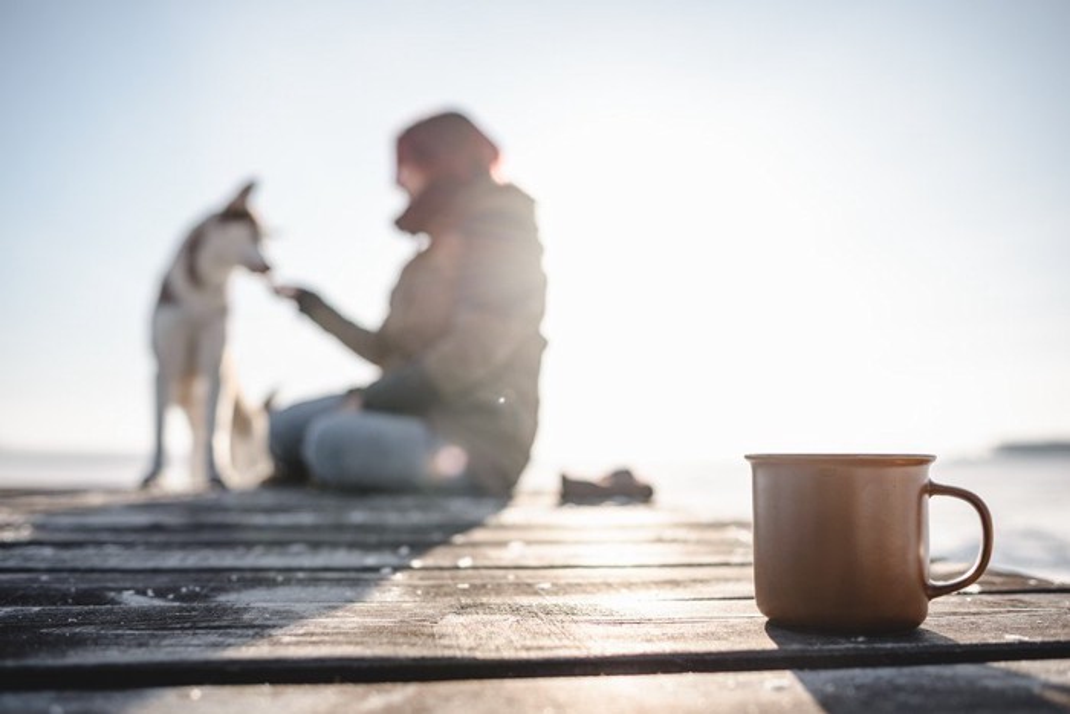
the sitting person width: 0.70 m
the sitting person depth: 2.13 m
